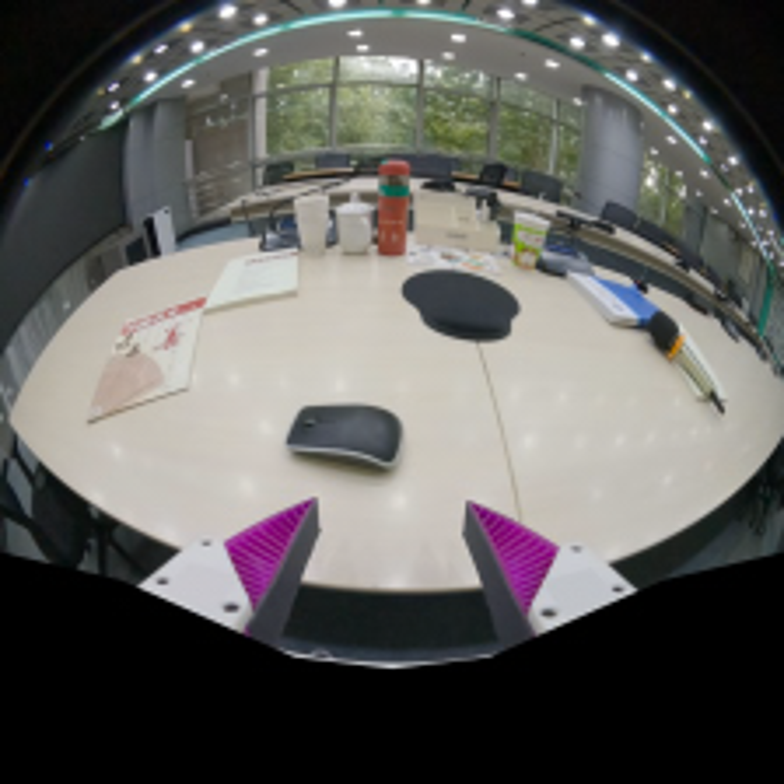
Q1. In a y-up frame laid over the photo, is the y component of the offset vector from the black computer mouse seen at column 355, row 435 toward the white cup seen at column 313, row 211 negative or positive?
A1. Positive.

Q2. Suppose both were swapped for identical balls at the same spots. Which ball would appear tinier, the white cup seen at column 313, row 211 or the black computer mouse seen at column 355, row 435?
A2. The white cup.

